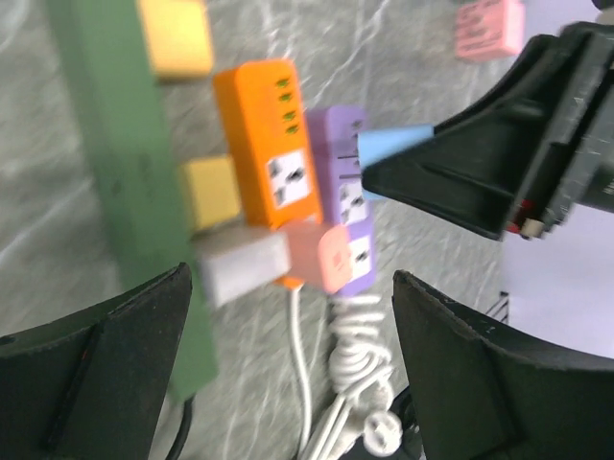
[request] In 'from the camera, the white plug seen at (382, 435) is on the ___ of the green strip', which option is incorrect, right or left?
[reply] left
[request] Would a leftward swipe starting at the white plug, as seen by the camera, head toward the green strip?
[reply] yes
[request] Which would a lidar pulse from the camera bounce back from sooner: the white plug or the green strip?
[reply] the green strip
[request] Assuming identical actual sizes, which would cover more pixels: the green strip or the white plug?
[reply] the green strip
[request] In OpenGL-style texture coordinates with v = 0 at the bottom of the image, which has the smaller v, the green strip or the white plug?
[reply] the white plug
